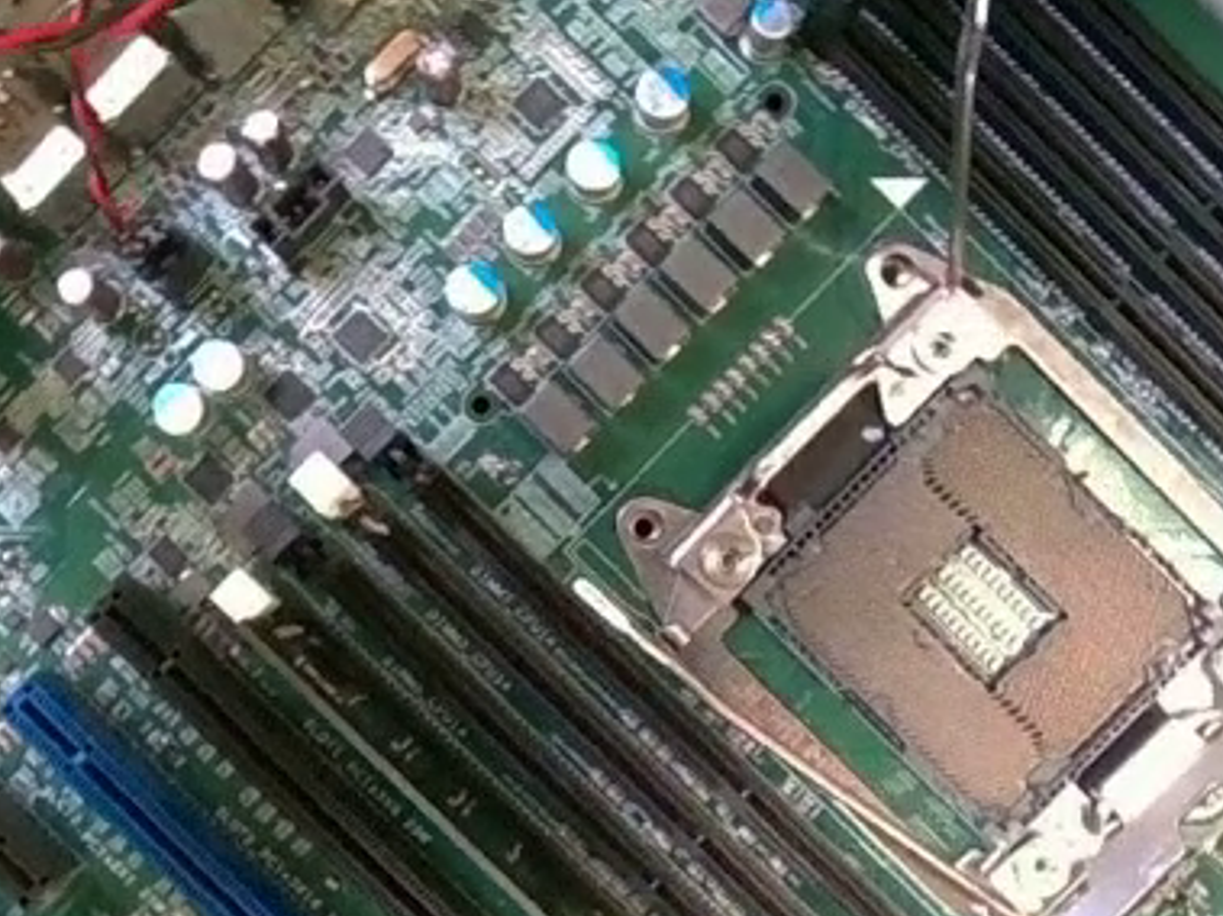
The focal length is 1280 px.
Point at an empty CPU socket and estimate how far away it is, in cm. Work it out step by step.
Position in the image: (985, 595)
Edge pixels: (847, 475), (1114, 732)
Span in pixels = √((1114 - 847)² + (732 - 475)²) = 371 px
Actual span ≈ 5.9 cm
Distance = focal length · actual span / span in pixels = 1280 · 5.9 / 371 = 20.4 cm
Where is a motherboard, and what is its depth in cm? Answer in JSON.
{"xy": [566, 301], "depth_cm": 20.2}
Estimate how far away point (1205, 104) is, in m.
0.196
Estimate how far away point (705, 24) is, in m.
0.199
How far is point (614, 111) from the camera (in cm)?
20.0
